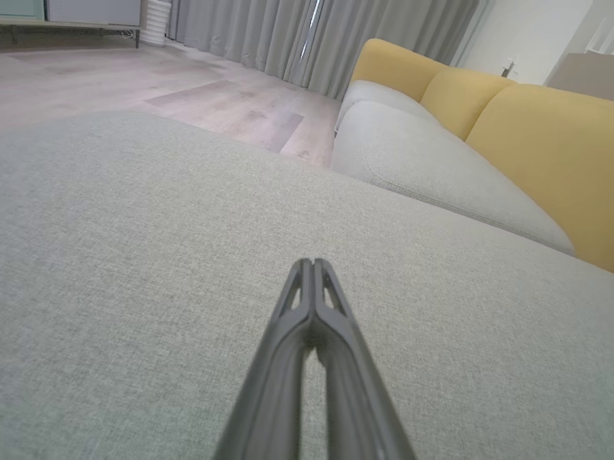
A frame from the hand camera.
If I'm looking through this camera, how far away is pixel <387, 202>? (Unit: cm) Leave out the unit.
40.9
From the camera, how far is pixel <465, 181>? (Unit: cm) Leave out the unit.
72.2
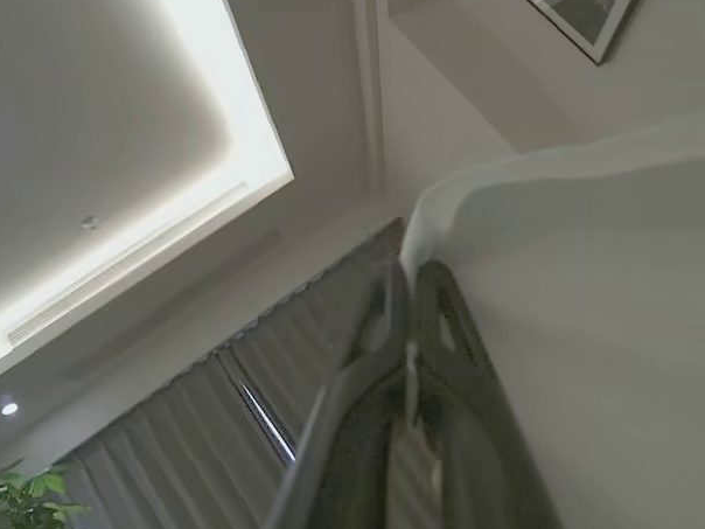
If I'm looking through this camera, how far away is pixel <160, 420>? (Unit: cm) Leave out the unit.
365.7
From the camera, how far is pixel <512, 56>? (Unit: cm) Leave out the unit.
207.6
